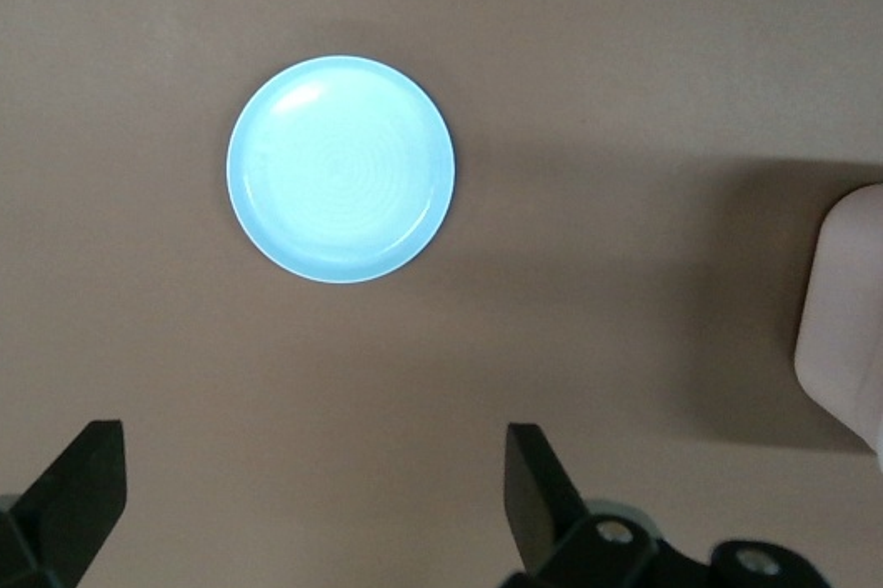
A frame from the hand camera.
<question>What's the light blue plate at pixel (340, 169)'s width?</question>
<answer>Approx. 19 centimetres.</answer>
<question>What depth does the camera see the light blue plate at pixel (340, 169) at?</question>
<answer>Approx. 54 centimetres.</answer>
